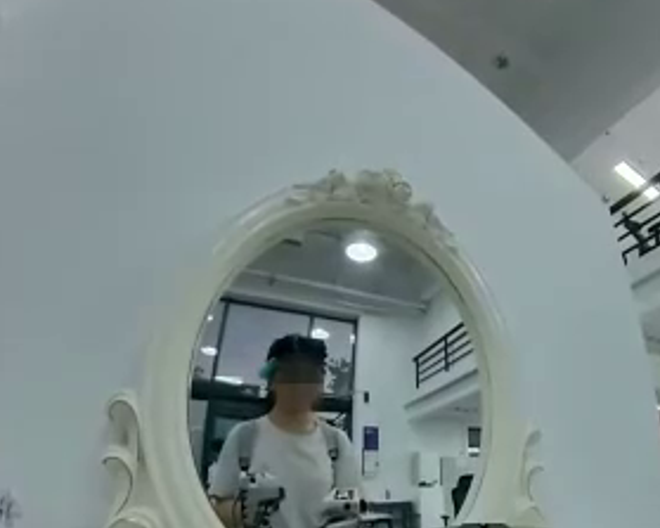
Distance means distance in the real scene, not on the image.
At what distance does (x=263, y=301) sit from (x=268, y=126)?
0.333m

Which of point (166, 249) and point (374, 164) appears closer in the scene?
point (166, 249)

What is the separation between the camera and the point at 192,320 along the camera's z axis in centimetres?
46.9

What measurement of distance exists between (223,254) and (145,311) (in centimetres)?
12.3

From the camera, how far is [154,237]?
52.6cm

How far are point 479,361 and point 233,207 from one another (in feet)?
1.508

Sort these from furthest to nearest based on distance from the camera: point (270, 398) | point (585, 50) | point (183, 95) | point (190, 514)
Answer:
1. point (585, 50)
2. point (183, 95)
3. point (270, 398)
4. point (190, 514)

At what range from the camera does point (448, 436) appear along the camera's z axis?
479 millimetres

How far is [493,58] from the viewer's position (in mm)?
2313

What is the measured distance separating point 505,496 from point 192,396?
0.454 metres

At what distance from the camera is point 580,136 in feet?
7.960

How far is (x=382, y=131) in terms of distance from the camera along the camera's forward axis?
0.763 m

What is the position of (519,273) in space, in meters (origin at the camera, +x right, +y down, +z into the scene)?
(0.388, 0.008, 0.681)

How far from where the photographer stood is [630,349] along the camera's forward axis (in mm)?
719

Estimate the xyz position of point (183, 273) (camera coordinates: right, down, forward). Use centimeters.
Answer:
(-19.3, 0.8, 50.0)

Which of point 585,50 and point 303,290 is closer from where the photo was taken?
point 303,290

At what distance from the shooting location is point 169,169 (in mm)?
590

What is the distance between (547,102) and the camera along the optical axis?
237.5cm

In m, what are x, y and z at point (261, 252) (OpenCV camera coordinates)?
(-0.098, -0.018, 0.547)

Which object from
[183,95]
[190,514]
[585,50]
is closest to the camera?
[190,514]

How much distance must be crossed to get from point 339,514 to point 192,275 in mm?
360

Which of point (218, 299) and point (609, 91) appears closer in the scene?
point (218, 299)

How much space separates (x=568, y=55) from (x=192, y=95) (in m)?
2.584
